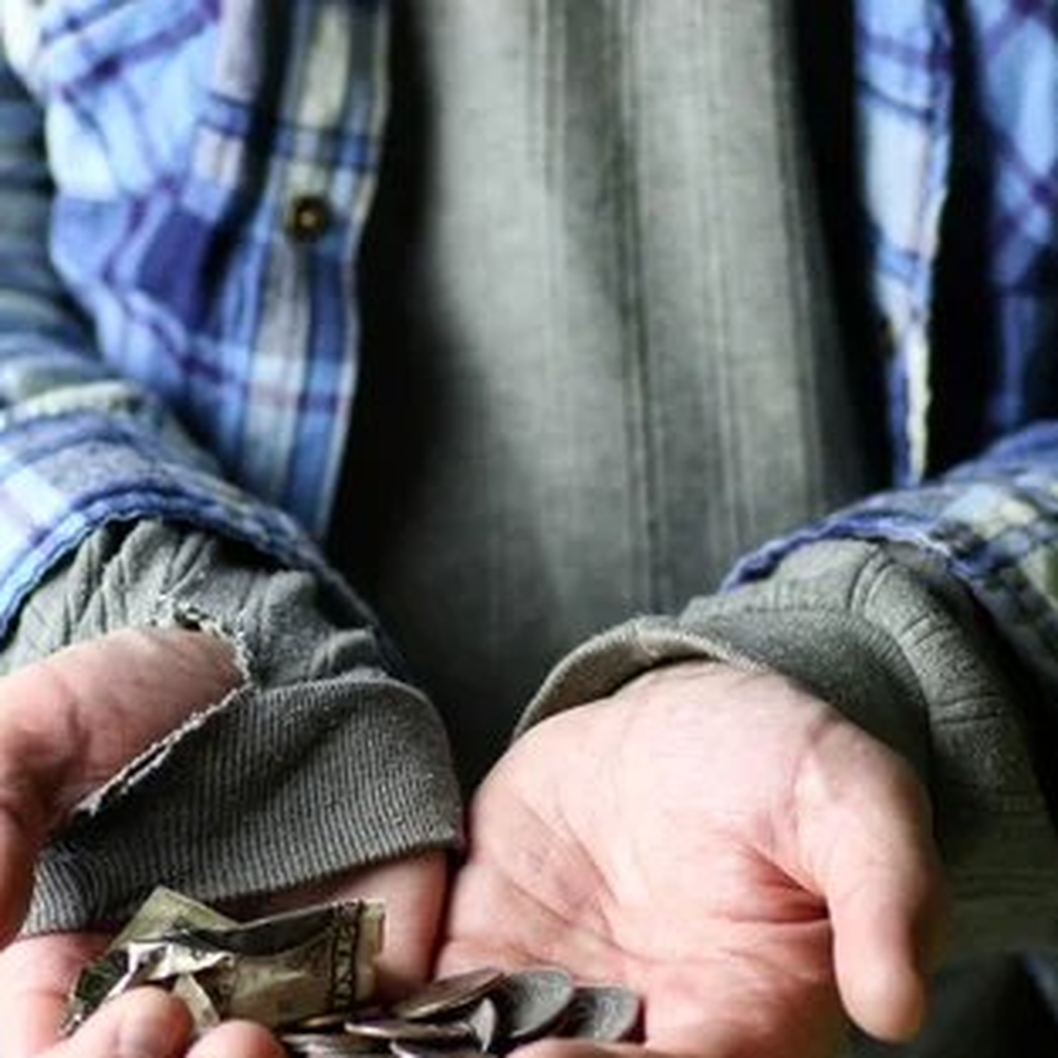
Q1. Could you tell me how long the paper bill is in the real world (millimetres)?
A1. 77

